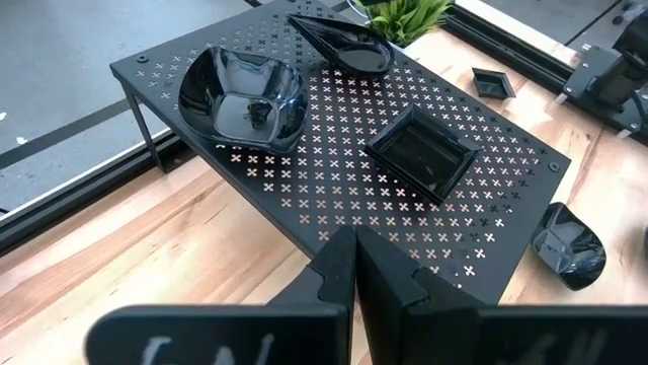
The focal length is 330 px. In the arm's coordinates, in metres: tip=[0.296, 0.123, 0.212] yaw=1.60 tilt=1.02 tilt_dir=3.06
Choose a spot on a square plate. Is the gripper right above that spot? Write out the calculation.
Square plate: pixel (417, 148)
Going straight down, the gripper lands at: (295, 363)
Gap right in the picture ~ 0.067 m
Gap up in the picture ~ 0.116 m
Picture right, in the arm's axes = (cos(yaw), sin(yaw)) = (cos(1.60), sin(1.60)) = (-0.029, 1.000)
Picture up, in the arm's axes = (-sin(yaw), cos(yaw)) = (-1.000, -0.029)
Move = gap right * picture right + gap up * picture up = 0.067 * (-0.029, 1.000) + 0.116 * (-1.000, -0.029) = (-0.118, 0.064) m
New position = tip + move = (0.296, 0.123) + (-0.118, 0.064) = (0.178, 0.187) m
Distance to move = sqrt((-0.118)**2 + 0.064**2) = 0.134 m
Lined up (within 0.02 m)? 0.134 >= 0.02, so no
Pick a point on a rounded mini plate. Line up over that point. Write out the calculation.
Rounded mini plate: pixel (244, 94)
Going straight down, the gripper lands at: (295, 363)
Gap right in the picture ~ -0.063 m
Gap up in the picture ~ 0.154 m
Picture right, in the arm's axes = (cos(yaw), sin(yaw)) = (cos(1.60), sin(1.60)) = (-0.029, 1.000)
Picture up, in the arm's axes = (-sin(yaw), cos(yaw)) = (-1.000, -0.029)
Move = gap right * picture right + gap up * picture up = -0.063 * (-0.029, 1.000) + 0.154 * (-1.000, -0.029) = (-0.152, -0.067) m
New position = tip + move = (0.296, 0.123) + (-0.152, -0.067) = (0.144, 0.056) m
Distance to move = sqrt((-0.152)**2 + (-0.067)**2) = 0.166 m
Lined up before moving (within 0.02 m)? 0.166 >= 0.02, so no
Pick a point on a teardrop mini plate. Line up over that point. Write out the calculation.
Teardrop mini plate: pixel (349, 45)
Going straight down, the gripper lands at: (295, 363)
Gap right in the picture ~ 0.018 m
Gap up in the picture ~ 0.222 m
Picture right, in the arm's axes = (cos(yaw), sin(yaw)) = (cos(1.60), sin(1.60)) = (-0.029, 1.000)
Picture up, in the arm's axes = (-sin(yaw), cos(yaw)) = (-1.000, -0.029)
Move = gap right * picture right + gap up * picture up = 0.018 * (-0.029, 1.000) + 0.222 * (-1.000, -0.029) = (-0.223, 0.012) m
New position = tip + move = (0.296, 0.123) + (-0.223, 0.012) = (0.073, 0.135) m
Distance to move = sqrt((-0.223)**2 + 0.012**2) = 0.223 m
Lined up before moving (within 0.02 m)? 0.223 >= 0.02, so no
